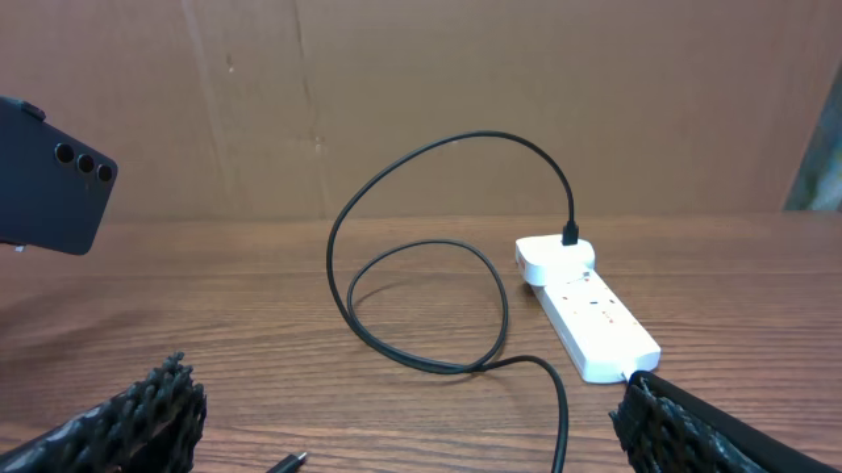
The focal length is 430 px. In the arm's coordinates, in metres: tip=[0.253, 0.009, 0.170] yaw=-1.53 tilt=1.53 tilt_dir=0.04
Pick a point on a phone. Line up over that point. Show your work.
Phone: at (57, 172)
Going straight down, the gripper lands: below the picture
Error right in the picture ≈ -0.238 m
Error up in the picture ≈ 0.197 m
Picture right, in the arm's axes = (cos(yaw), sin(yaw)) = (cos(-1.53), sin(-1.53)) = (0.041, -0.999)
Picture up, in the arm's axes = (-sin(yaw), cos(yaw)) = (0.999, 0.041)
Move = error right × picture right + error up × picture up = -0.238 × (0.041, -0.999) + 0.197 × (0.999, 0.041) = (0.187, 0.246) m
New position = tip + move = (0.253, 0.009) + (0.187, 0.246) = (0.440, 0.255) m
Length of the move = √(0.187² + 0.246²) = 0.309 m
Lined up before moving (within 0.02 m)? 0.309 ≥ 0.02, so no
